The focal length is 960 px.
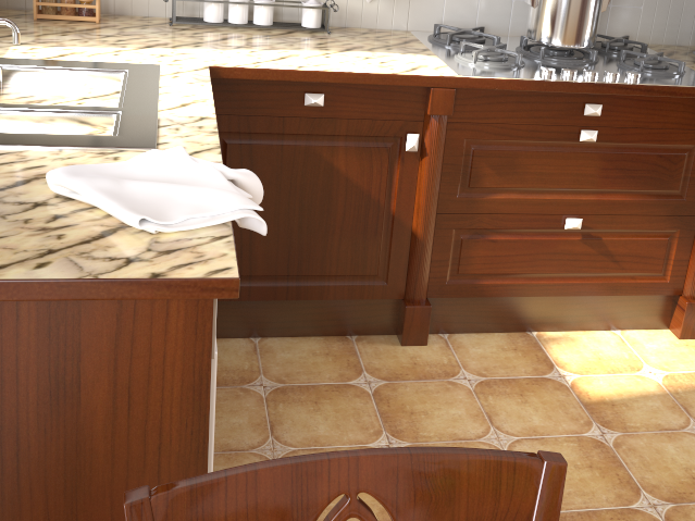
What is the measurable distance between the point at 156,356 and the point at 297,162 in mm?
1309

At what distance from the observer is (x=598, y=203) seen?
2.80m

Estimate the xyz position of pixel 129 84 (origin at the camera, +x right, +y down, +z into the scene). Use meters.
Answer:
(-0.49, -0.40, 2.16)

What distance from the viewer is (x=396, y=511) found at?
0.77 m

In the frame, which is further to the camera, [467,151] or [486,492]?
[467,151]

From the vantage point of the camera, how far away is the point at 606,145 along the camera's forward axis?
108 inches

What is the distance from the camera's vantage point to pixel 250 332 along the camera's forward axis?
9.22 feet

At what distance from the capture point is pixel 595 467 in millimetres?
2364

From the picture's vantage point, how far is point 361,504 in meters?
0.77

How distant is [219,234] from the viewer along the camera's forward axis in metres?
1.44

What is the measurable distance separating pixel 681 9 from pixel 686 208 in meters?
0.79

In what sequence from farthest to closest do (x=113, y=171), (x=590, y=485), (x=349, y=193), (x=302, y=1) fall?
(x=302, y=1) > (x=349, y=193) > (x=590, y=485) > (x=113, y=171)

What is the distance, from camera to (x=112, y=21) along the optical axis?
2.80m

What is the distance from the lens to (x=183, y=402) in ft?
4.56

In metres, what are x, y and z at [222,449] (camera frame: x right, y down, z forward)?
(-0.29, 0.44, 2.33)

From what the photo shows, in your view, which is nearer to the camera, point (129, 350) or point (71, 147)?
point (129, 350)

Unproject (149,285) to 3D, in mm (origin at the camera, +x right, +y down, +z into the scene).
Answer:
(-262, 32, 1297)

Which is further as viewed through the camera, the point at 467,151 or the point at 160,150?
the point at 467,151

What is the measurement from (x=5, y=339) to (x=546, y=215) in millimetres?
1824

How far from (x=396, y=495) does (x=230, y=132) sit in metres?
1.87

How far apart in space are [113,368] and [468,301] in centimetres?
169

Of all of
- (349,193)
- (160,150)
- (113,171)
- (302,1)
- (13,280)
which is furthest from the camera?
(302,1)

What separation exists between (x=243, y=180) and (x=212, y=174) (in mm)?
63
